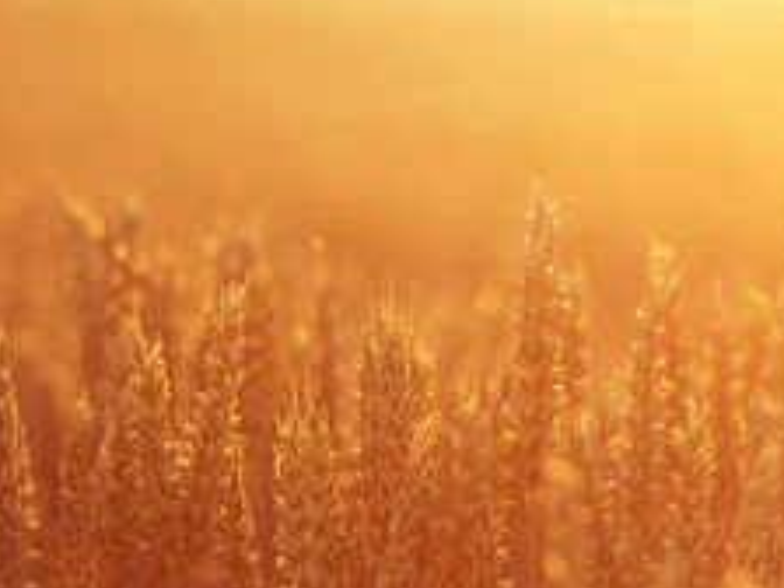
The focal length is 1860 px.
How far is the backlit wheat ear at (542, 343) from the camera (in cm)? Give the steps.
Edges: (546, 196), (536, 487)
Real span ≈ 38.2 cm
Span in pixels = √((546 - 536)² + (487 - 196)²) = 291 px
Distance from the camera = focal length × real span / span in pixels = 1860 × 38.2 / 291 = 244.2 cm
